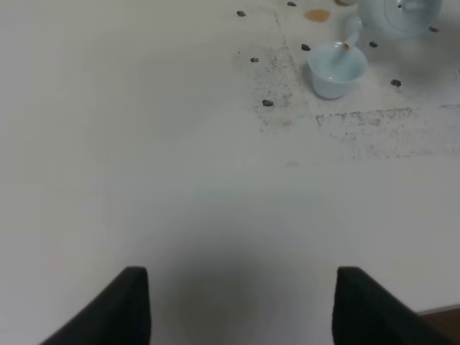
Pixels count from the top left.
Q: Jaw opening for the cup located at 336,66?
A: roughly 53 mm
